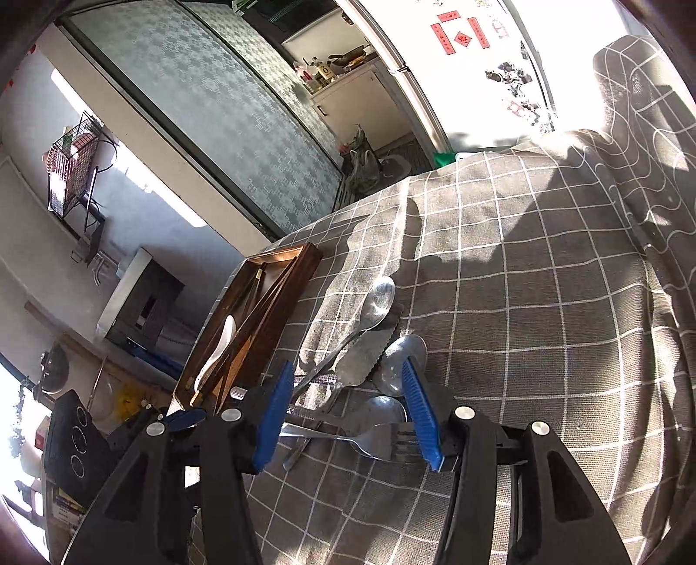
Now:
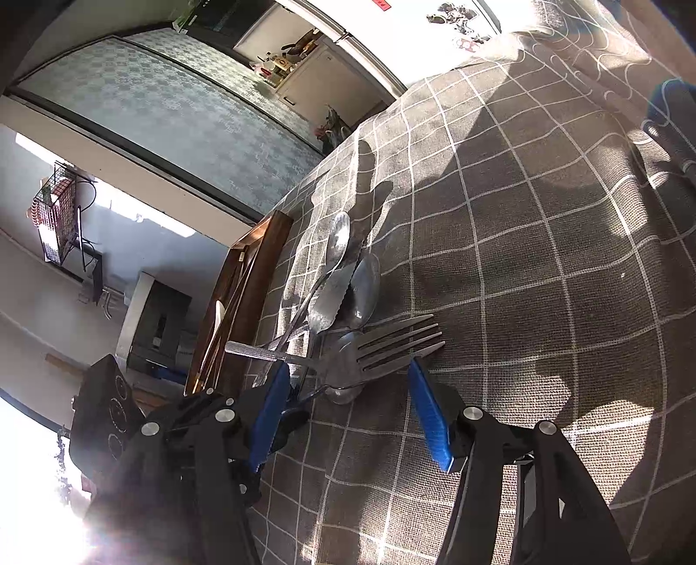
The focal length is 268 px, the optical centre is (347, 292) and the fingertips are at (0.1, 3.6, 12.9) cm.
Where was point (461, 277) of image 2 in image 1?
[489, 376]
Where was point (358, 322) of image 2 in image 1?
[390, 390]
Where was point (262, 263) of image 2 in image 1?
[286, 293]
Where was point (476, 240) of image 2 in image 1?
[507, 348]
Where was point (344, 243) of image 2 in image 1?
[384, 309]
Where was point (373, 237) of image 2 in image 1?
[413, 311]
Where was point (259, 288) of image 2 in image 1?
[278, 316]
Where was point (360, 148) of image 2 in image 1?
[408, 208]
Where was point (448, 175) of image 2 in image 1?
[494, 275]
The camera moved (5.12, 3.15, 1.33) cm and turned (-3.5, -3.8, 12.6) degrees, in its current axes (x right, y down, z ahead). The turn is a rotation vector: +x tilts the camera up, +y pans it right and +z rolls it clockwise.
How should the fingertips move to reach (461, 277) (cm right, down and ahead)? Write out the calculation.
In image 1: (489, 376)
Lens distortion: too large to triangulate
Estimated depth ≈ 13.2 cm
Right of the camera ≈ 6.0 cm
Down from the camera ≈ -0.8 cm
From the fingertips = (right, down, depth) - fingertips = (6.0, -0.8, 13.2) - (0.1, 3.6, 12.9) = (5.9, -4.4, 0.3) cm
Between the fingers? no
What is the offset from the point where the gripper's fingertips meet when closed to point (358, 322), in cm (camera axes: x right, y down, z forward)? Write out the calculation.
In image 1: (390, 390)
Lens distortion: small
Corrected for the turn = (390, 390) rotated by (3.5, 3.8, -12.6) degrees = (426, 360)
Disparity in x = 426 - 358 = 68 px
Pixels from centre = 426 - 347 = 79 px
Depth = (focal length * move right - pixels from centre * move ahead) / disparity = (268 * 5.12 - 79 * 1.33) / 68 = (1372.16 - 105.07) / 68 = 1267.09 / 68 = 18.6 cm
Right of the camera = (x - centre x) * depth / focal length = (358 - 347) * 18.6 / 268 = 0.8 cm
Down from the camera = (y - centre y) * depth / focal length = (322 - 292) * 18.6 / 268 = 2.1 cm
From the fingertips = (right, down, depth) - fingertips = (0.8, 2.1, 18.6) - (0.1, 3.6, 12.9) = (0.7, -1.5, 5.7) cm
Between the fingers? no
